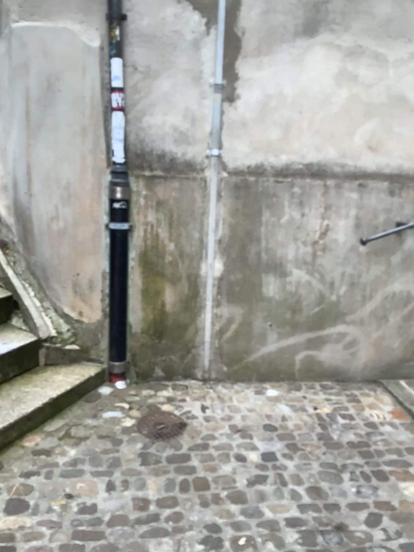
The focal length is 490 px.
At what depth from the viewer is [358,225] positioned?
3.06 meters

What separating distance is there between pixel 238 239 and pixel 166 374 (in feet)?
3.12

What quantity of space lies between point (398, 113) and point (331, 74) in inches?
19.5

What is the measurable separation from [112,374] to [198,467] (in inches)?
35.6

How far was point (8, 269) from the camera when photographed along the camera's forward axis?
3.11 meters

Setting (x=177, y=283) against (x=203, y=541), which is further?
(x=177, y=283)

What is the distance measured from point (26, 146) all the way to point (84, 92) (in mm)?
463

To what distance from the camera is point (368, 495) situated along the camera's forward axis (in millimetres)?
2183

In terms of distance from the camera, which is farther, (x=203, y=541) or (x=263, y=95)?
(x=263, y=95)

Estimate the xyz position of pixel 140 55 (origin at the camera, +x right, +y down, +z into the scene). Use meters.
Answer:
(-0.38, -1.26, 2.80)

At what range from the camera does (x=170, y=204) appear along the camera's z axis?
2914 mm

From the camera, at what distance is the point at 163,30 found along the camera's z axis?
277 centimetres

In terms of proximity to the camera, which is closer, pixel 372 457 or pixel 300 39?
pixel 372 457

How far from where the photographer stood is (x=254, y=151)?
2.94 meters

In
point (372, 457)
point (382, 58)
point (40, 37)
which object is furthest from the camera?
point (382, 58)

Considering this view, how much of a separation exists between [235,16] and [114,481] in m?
2.54

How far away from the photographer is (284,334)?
312 centimetres

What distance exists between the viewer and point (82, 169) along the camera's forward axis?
283 centimetres

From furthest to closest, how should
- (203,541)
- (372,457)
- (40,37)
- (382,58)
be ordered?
(382,58) → (40,37) → (372,457) → (203,541)

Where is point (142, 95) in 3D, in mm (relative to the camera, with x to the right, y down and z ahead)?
(-373, -1051, 2843)

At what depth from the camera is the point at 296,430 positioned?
104 inches

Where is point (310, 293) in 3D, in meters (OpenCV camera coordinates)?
(0.65, 0.11, 3.10)

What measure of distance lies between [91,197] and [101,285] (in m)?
0.52
